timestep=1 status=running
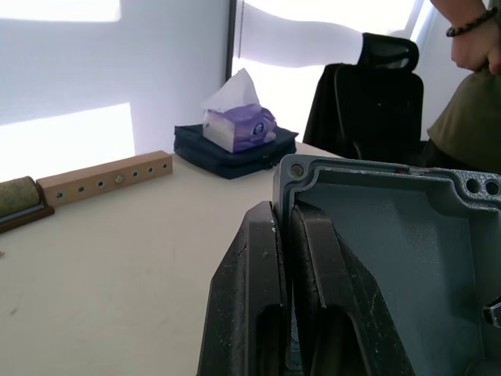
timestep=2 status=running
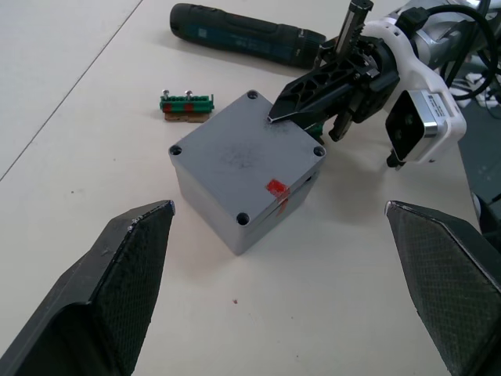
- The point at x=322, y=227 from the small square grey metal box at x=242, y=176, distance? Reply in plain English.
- The point at x=322, y=227 and the small square grey metal box at x=242, y=176 sit about 0.087m from each other.
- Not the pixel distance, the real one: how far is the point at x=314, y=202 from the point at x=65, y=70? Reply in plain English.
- The distance from the point at x=314, y=202 to the point at x=65, y=70 is 0.283m.
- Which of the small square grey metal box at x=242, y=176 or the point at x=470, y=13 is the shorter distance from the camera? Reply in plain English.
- Of the small square grey metal box at x=242, y=176 and the point at x=470, y=13, the shallower in depth is the small square grey metal box at x=242, y=176.
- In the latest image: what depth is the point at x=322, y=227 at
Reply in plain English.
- From the lens, the point at x=322, y=227 is about 0.239m away.
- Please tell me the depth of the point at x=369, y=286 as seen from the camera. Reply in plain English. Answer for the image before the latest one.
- The distance between the lens and the point at x=369, y=286 is 0.061m.
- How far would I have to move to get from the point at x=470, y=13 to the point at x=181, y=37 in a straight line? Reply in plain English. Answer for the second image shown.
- As the crow flies, the point at x=470, y=13 to the point at x=181, y=37 is 0.270m.
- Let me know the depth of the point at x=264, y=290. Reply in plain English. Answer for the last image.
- The estimated depth of the point at x=264, y=290 from the camera is 0.211m.
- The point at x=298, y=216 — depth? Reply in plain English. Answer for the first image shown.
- The z-distance from the camera to the point at x=298, y=216 is 0.080m.
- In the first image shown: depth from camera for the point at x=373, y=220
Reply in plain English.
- The camera is separated from the point at x=373, y=220 by 0.107m.
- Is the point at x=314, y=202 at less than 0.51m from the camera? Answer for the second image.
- yes
